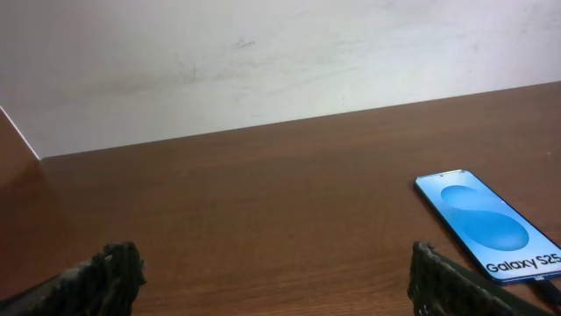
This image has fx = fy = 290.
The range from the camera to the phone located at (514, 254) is 26 centimetres.
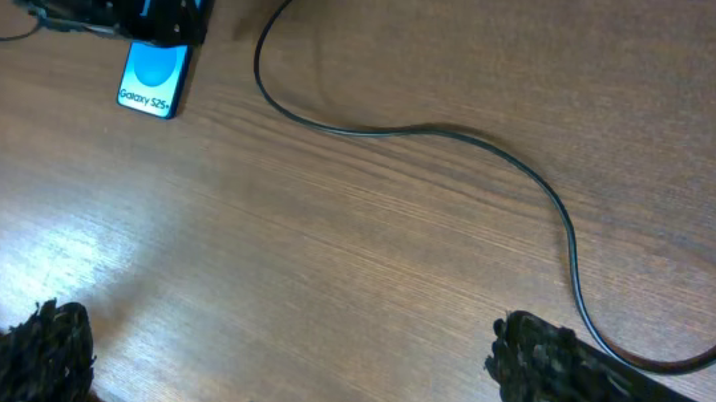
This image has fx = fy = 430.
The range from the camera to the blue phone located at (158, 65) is 44 centimetres.
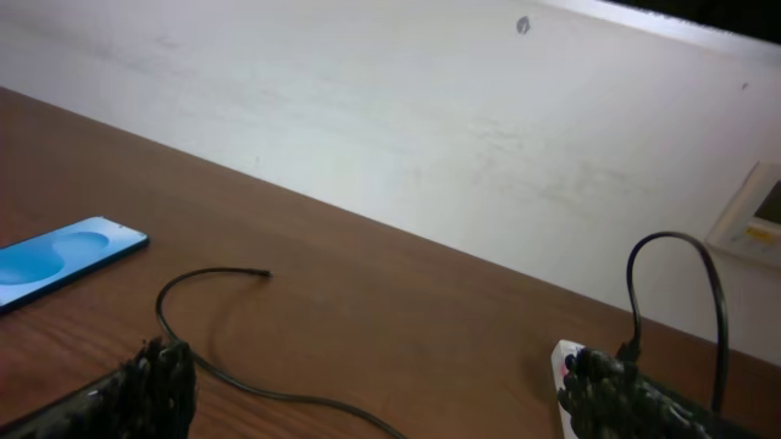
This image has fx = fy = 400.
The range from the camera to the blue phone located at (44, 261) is 36 centimetres.
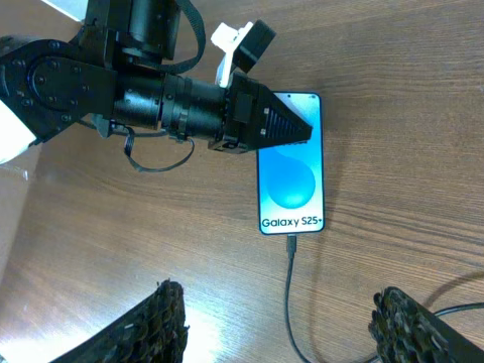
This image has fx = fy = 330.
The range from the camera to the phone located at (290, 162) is 35 centimetres.
